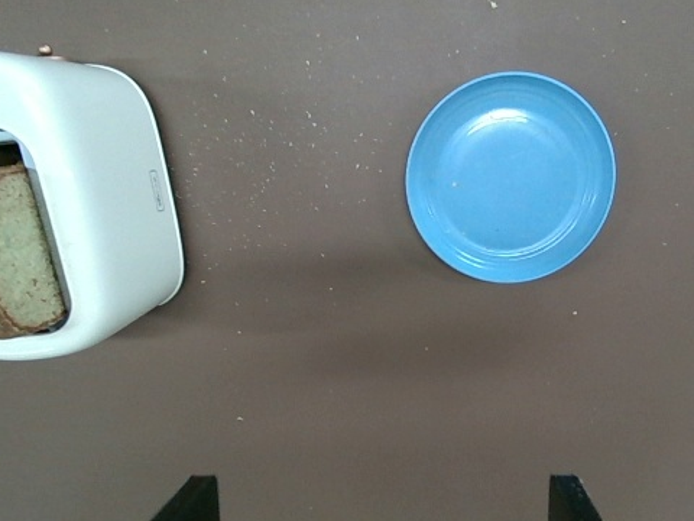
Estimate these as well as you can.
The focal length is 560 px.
<question>Is the toaster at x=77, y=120 located at the right of the gripper, in this picture?</question>
<answer>no</answer>
<question>How far past the fingertips, in the pointing direction, is the blue plate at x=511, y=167? Use millimeters. Roughly is fine.</question>
<answer>390 millimeters</answer>
<question>Relative to the gripper's current aim, how far over and up or down is the bread at x=6, y=282? Use millimeters. Roughly is fine.</question>
<answer>255 millimeters left; 40 millimeters up</answer>
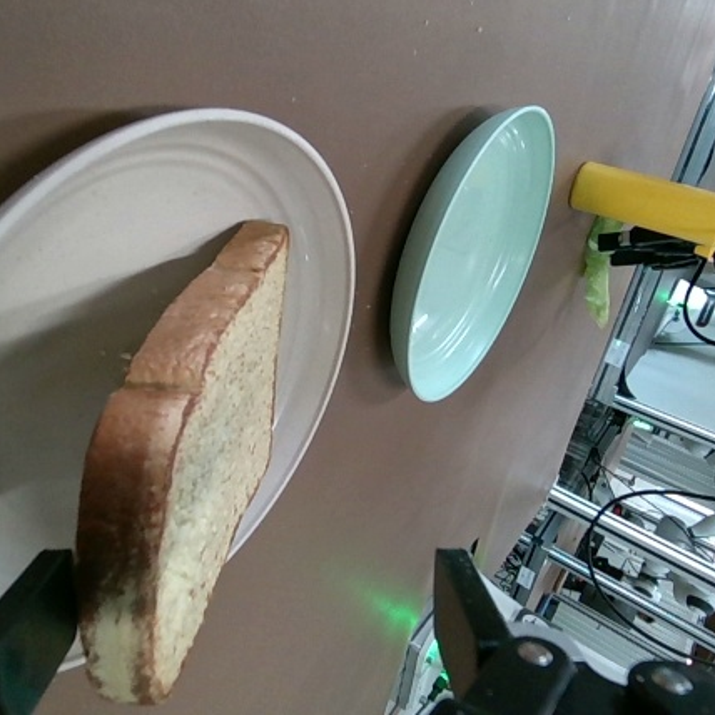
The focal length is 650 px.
<question>Is the mint-green plate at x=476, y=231 located at the right of the gripper, in this picture?</question>
<answer>yes</answer>
<question>How far past the fingertips, in the pointing direction, is the mint-green plate? Use millimeters. Roughly is fine.</question>
<answer>289 millimeters</answer>
<question>Relative to the gripper's current aim, how far over and up or down is the bread? Use millimeters. Roughly is fine.</question>
<answer>17 millimeters left; 34 millimeters up</answer>
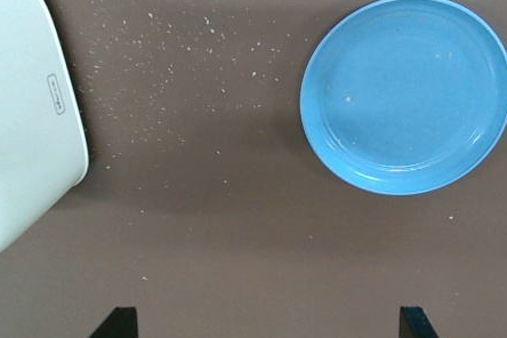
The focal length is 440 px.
<question>Is the white toaster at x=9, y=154 located at the right of the gripper, in this picture?</question>
<answer>no</answer>
<question>How far past the fingertips, in the pointing direction, is the blue plate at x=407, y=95? Use millimeters. Roughly is fine.</question>
<answer>276 millimeters</answer>
<question>Relative to the gripper's current aim, how far over and up or down is the blue plate? Use millimeters. Roughly is fine.</question>
<answer>116 millimeters right; 90 millimeters up</answer>
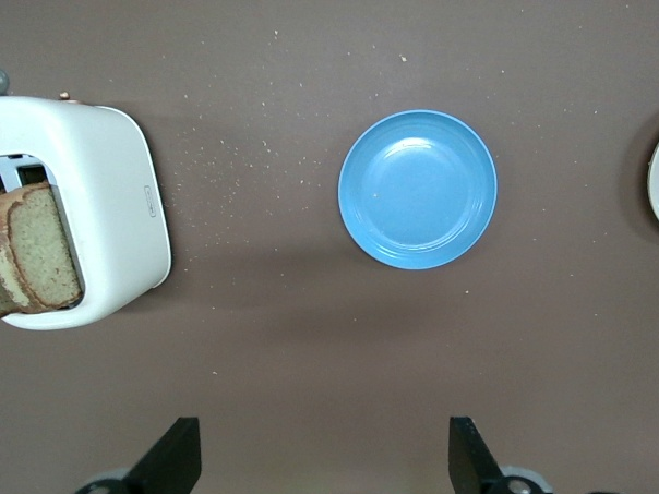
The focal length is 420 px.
<question>Is the blue plate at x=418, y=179 located at the right of the gripper, in this picture?</question>
<answer>yes</answer>
<question>How far past the fingertips, in the pointing direction, is the toaster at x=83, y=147? Use millimeters. Roughly is fine.</question>
<answer>245 millimeters</answer>
<question>Relative to the gripper's current aim, how far over and up or down is the bread at x=37, y=269? Use millimeters. Roughly is fine.</question>
<answer>259 millimeters left; 42 millimeters up</answer>
